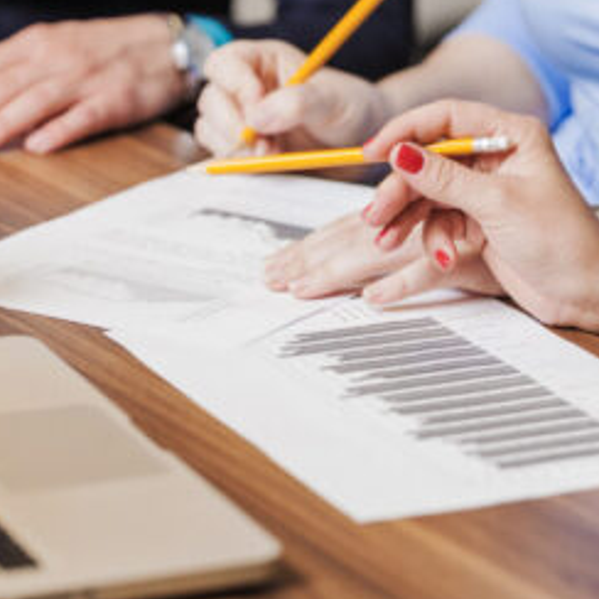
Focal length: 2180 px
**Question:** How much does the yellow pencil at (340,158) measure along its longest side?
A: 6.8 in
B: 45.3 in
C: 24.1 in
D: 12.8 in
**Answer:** A

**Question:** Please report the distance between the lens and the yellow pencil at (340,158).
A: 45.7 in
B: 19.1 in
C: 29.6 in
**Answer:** A

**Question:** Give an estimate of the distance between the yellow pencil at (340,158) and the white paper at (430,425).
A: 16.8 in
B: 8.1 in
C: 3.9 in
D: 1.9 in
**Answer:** B

